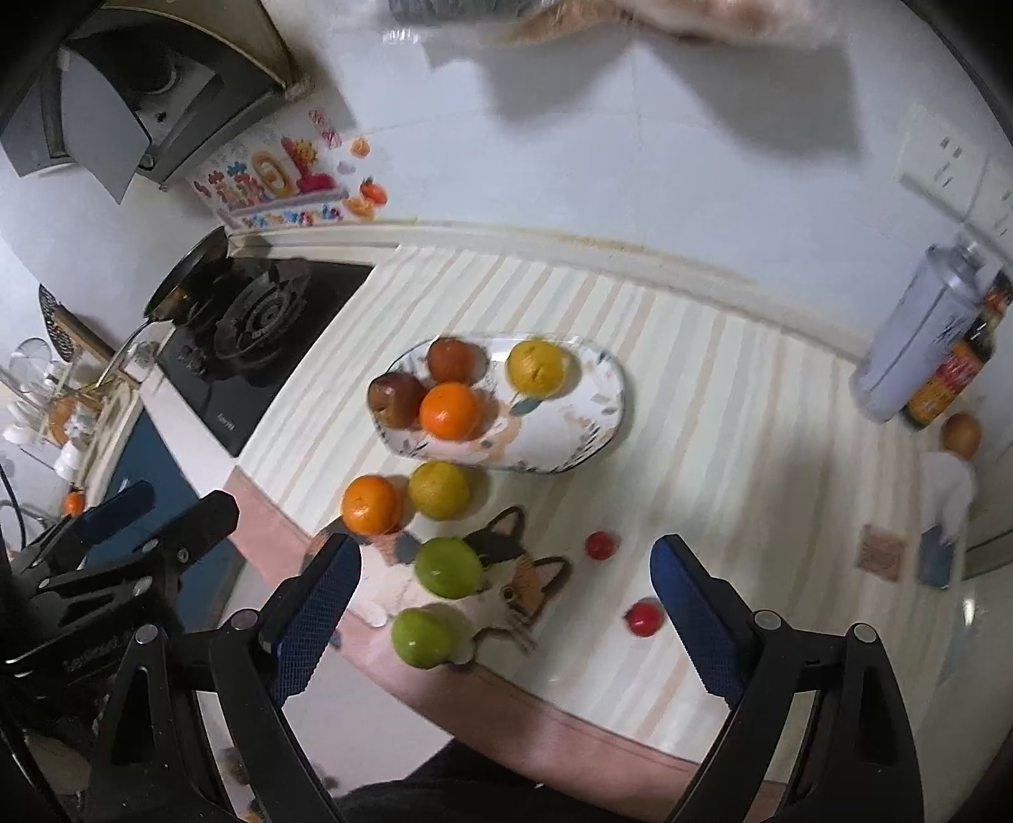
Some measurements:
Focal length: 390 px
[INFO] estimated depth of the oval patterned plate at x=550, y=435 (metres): 0.396
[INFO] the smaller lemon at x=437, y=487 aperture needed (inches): 2.3
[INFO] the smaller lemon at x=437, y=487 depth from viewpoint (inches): 13.8
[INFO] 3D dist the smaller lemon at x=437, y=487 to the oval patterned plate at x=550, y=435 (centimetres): 12.5
